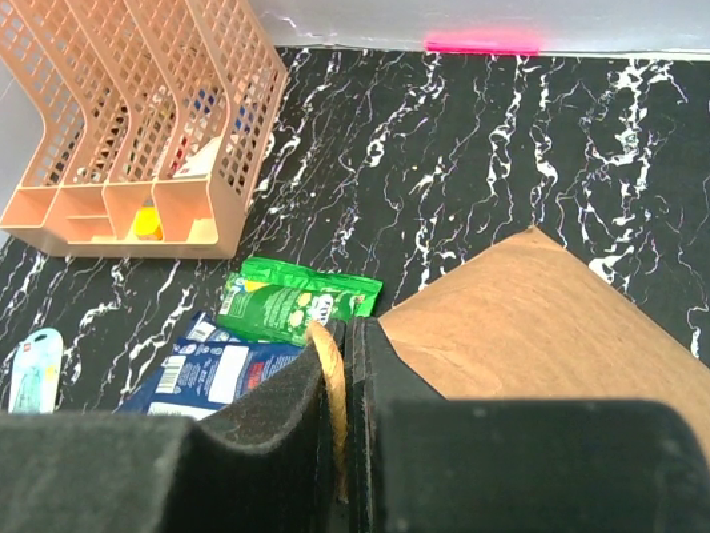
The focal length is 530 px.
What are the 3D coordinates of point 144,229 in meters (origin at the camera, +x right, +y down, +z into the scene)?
(-0.271, -0.047, 0.686)

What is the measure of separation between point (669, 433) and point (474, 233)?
1.844 feet

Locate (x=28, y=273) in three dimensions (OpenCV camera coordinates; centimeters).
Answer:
(-48.6, 1.1, 79.4)

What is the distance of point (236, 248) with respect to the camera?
682mm

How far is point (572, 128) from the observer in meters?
0.599

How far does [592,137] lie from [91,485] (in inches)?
25.35

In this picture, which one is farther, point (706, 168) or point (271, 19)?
point (271, 19)

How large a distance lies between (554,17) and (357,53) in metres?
0.281

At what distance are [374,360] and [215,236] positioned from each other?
0.562 meters

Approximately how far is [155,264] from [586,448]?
29.24 inches

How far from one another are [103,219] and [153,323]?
0.163 metres

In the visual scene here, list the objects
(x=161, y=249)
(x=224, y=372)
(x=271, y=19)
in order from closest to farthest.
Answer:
(x=224, y=372) → (x=161, y=249) → (x=271, y=19)

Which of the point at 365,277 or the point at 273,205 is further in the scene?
the point at 273,205

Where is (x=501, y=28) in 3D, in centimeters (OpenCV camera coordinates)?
(19.3, -31.3, 67.8)

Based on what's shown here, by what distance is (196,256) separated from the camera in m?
0.691

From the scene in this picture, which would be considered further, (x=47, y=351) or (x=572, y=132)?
(x=47, y=351)

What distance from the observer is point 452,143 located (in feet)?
2.117

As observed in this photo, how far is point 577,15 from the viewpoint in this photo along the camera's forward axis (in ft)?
2.039

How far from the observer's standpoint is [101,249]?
0.735 metres

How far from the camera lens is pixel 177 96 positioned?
692 mm

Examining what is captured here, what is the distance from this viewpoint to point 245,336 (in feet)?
1.896

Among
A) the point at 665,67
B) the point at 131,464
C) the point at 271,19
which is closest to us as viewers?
the point at 131,464

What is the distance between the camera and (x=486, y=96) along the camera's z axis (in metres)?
0.661
